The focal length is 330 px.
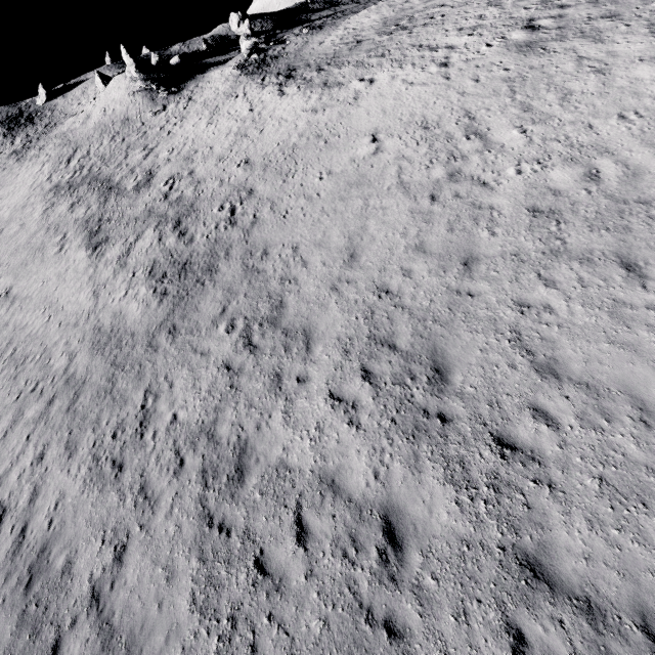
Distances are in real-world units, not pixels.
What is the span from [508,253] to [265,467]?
968 cm

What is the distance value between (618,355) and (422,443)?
4.97m

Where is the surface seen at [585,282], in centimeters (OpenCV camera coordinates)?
(707, -122, 896)

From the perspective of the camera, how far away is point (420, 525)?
261 inches

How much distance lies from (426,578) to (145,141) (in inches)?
1485

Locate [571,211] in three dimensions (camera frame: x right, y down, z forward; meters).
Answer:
(7.91, -3.76, 10.61)

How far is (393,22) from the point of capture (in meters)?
28.6

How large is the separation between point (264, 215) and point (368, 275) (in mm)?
7316

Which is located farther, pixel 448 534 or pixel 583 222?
pixel 583 222

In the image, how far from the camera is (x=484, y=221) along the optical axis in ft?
38.2

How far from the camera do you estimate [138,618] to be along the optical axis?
6957 millimetres

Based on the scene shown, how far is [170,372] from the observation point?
11.6 metres

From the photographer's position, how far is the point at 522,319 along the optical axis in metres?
8.93

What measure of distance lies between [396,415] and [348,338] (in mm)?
2925

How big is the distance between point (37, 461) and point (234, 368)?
7.16 metres

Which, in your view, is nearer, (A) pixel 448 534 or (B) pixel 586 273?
(A) pixel 448 534

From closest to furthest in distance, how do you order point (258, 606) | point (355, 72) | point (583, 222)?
point (258, 606) → point (583, 222) → point (355, 72)

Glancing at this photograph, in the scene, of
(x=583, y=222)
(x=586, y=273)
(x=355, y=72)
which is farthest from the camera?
(x=355, y=72)

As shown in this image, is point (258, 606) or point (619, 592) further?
point (258, 606)

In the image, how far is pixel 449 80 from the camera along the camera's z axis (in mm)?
18172

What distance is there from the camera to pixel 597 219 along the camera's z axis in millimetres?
10102

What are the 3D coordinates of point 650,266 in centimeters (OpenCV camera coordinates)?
(852, -161, 864)

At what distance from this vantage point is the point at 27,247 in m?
23.3
